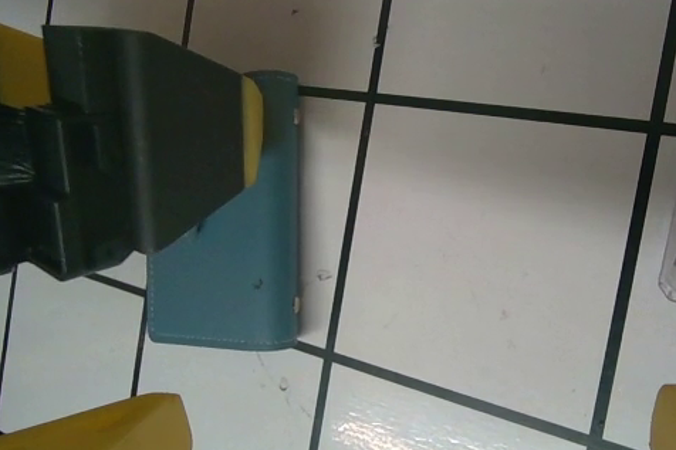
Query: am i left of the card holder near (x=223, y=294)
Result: no
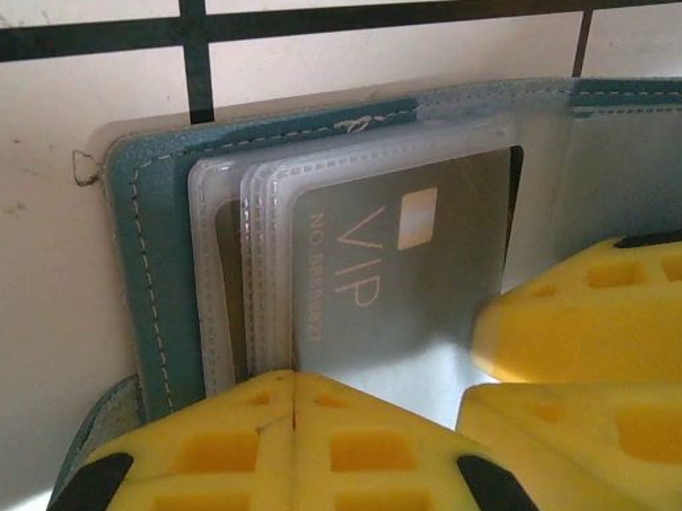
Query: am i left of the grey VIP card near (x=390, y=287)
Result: yes
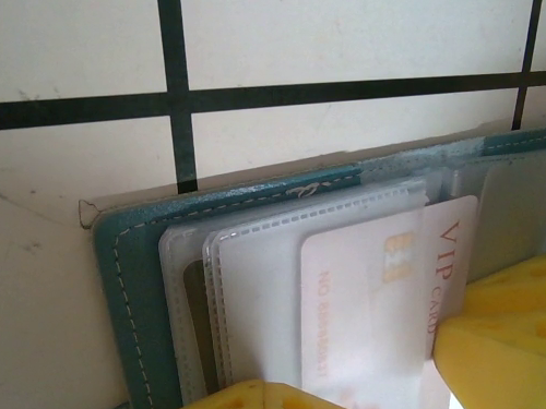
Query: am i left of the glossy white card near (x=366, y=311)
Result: yes
